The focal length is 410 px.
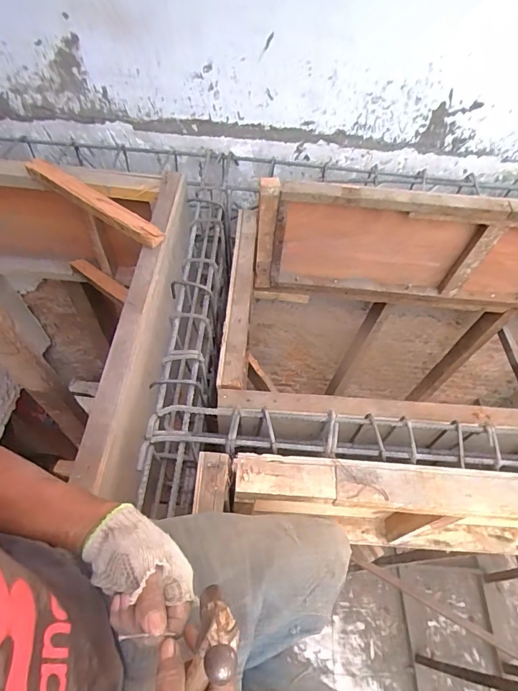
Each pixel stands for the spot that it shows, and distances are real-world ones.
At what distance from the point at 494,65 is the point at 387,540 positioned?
1.180 m

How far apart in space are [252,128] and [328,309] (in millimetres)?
908

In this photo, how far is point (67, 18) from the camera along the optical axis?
1055mm

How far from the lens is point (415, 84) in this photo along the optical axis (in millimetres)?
1050

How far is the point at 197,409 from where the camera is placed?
0.785m

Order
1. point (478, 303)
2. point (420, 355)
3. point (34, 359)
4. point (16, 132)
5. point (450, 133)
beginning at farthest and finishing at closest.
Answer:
point (420, 355)
point (478, 303)
point (16, 132)
point (450, 133)
point (34, 359)

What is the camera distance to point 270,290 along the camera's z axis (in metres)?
1.471

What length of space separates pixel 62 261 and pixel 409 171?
1.157 m

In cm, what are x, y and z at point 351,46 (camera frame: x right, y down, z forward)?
(21.8, -70.7, 97.7)

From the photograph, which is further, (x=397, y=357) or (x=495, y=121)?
(x=397, y=357)

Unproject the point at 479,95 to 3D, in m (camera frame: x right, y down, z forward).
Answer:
(0.567, -0.641, 1.061)

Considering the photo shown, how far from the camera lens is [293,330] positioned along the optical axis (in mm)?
2095

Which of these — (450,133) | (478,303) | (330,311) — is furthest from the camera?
(330,311)

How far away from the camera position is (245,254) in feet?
3.685

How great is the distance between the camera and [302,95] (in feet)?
3.580

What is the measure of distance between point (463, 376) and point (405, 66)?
1728 millimetres

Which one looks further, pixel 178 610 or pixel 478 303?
pixel 478 303

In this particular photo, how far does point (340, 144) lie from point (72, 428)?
3.656ft

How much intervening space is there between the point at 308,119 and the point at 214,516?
41.75 inches

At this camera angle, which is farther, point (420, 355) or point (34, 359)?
point (420, 355)

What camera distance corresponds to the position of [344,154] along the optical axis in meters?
1.234

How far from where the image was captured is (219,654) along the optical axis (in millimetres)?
317

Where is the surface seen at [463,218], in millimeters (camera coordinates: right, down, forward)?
(550, -342, 1109)
